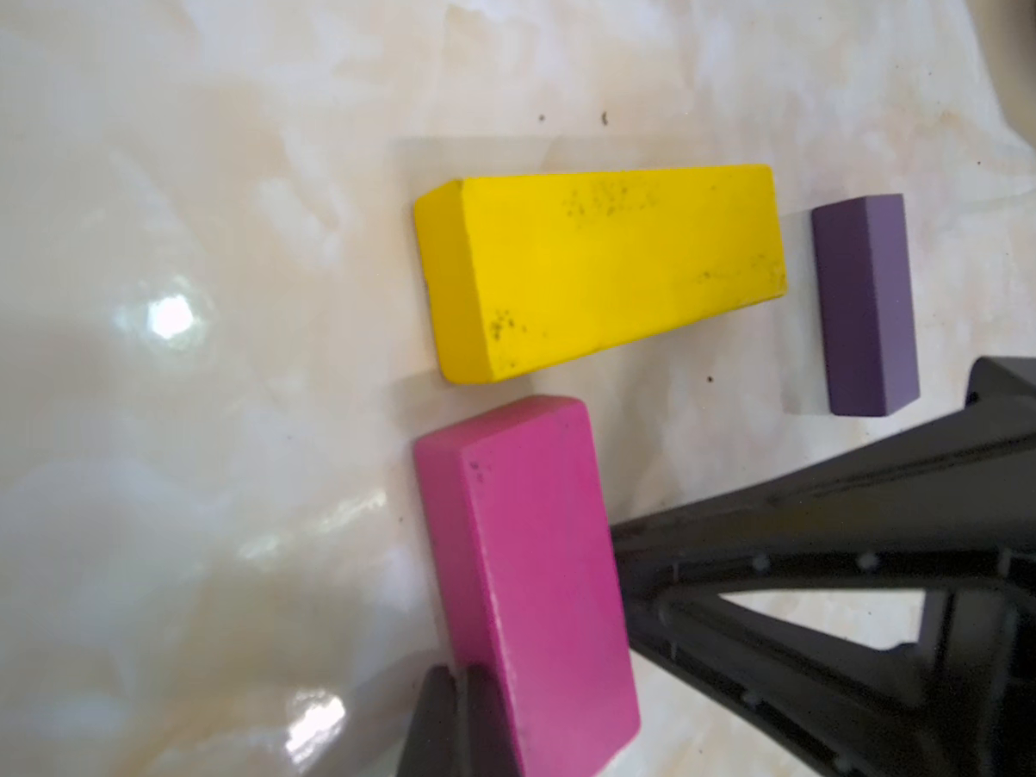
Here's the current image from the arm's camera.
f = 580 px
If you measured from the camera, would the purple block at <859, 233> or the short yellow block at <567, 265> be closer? short yellow block
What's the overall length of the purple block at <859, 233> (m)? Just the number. 0.060
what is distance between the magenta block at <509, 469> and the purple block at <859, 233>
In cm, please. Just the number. 14.3
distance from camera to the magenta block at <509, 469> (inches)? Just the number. 3.5
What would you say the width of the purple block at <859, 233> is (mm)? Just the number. 27
